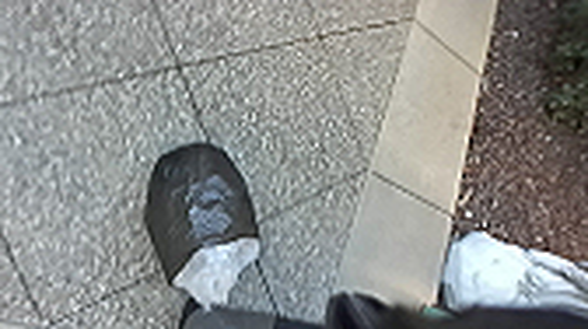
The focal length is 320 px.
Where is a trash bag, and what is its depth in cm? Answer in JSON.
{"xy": [204, 229], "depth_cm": 72.8}
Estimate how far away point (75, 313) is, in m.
0.81
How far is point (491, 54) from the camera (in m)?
1.81
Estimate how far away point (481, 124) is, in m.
1.72
